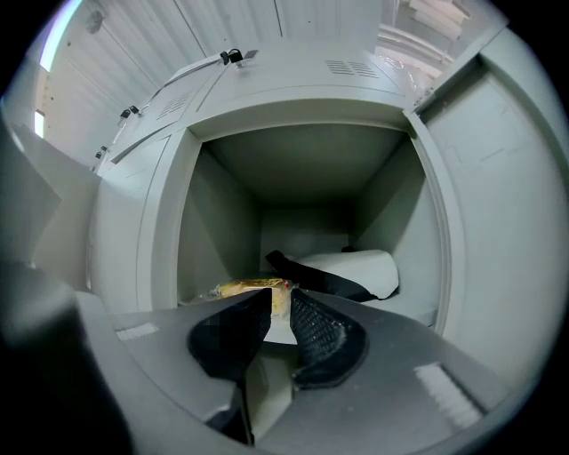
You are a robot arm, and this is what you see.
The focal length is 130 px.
<question>In terms of distance from the camera, does the spot at column 223, row 177 exceed the spot at column 339, row 194?</question>
<answer>No.</answer>
<question>Give the depth of the spot at column 389, row 187 relative to the camera. Give it in cm.</question>
<answer>19.6</answer>
<question>how much further back is the spot at column 362, row 192 compared to the spot at column 221, row 270
Give it in cm.</question>
<answer>7.2</answer>
